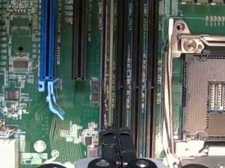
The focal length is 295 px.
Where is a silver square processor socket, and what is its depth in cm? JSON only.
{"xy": [222, 93], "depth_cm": 19.9}
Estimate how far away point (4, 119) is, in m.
0.198
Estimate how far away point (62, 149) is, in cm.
19.9
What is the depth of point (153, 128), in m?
0.197
